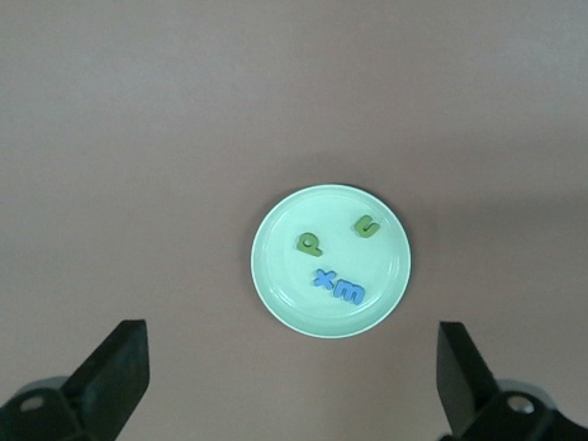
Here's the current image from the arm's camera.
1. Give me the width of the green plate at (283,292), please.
20.0 centimetres
